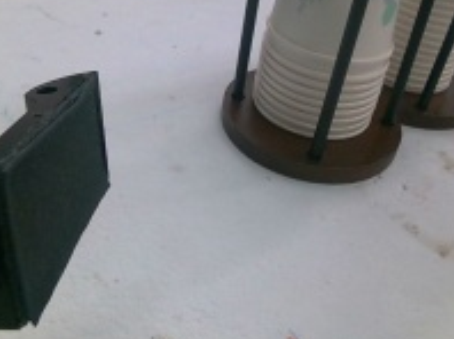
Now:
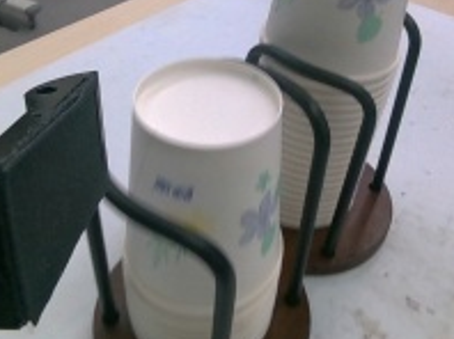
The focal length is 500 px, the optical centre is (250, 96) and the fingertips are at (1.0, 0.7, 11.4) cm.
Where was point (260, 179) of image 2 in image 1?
out of view
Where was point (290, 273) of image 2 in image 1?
[387, 100]
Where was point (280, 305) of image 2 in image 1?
[377, 121]
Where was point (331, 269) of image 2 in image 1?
[422, 121]
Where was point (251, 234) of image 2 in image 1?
out of view
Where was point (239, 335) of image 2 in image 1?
[343, 112]
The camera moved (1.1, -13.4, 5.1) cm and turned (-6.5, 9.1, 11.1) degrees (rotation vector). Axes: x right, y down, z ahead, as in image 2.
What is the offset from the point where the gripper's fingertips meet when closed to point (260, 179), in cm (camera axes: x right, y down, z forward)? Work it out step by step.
In image 1: out of view, so can't triangulate
Depth by eye ≈ 17.8 cm
Right of the camera = (x − centre x) × depth ÷ focal length = (260 − 250) × 17.8 ÷ 500 = 0.4 cm
Down from the camera = (y − centre y) × depth ÷ focal length = (179 − 96) × 17.8 ÷ 500 = 3.0 cm
From the fingertips = (right, down, depth) − fingertips = (0.4, 3.0, 17.8) − (1.0, 0.7, 11.4) = (-0.6, 2.3, 6.4) cm
Between the fingers? no
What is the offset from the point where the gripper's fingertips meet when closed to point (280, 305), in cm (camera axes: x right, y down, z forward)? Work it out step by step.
In image 1: (377, 121)
Lens distortion: small
With the camera's turn undone = (377, 121) rotated by (6.5, -9.1, -11.1) degrees = (293, 48)
Parallax in y = 48 − 305 = -257 px
Pixels from centre = 48 − 96 = -48 px
Depth = (focal length × move down − pixels from centre × move ahead) ÷ parallax = (500 × (-13.4) − (-48) × 5.1) ÷ (-257) = (-6700 − (-244.8)) ÷ (-257) = -6455.2 ÷ (-257) = 25.1 cm
Right of the camera = (x − centre x) × depth ÷ focal length = (280 − 250) × 25.1 ÷ 500 = 1.5 cm
Down from the camera = (y − centre y) × depth ÷ focal length = (305 − 96) × 25.1 ÷ 500 = 10.5 cm
From the fingertips = (right, down, depth) − fingertips = (1.5, 10.5, 25.1) − (1.0, 0.7, 11.4) = (0.5, 9.8, 13.7) cm
Between the fingers? no
